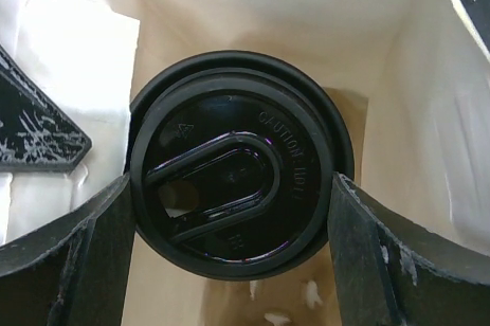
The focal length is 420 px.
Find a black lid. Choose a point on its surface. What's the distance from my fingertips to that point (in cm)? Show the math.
Where the fingertips would meet: at (234, 184), depth ≈ 14.9 cm
Black lid: at (238, 141), depth ≈ 13.4 cm
Ahead = object depth − fingertip depth = 13.4 − 14.9 = -1.5 cm
Right of the fingertips ≈ 0.2 cm
Down from the fingertips ≈ -1.6 cm
Total distance = √(ahead² + right² + down²) = √((-1.5)² + 0.2² + (-1.6)²) = 2.2 cm
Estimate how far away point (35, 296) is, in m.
0.07
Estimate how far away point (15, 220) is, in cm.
11.5
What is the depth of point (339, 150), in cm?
14.2
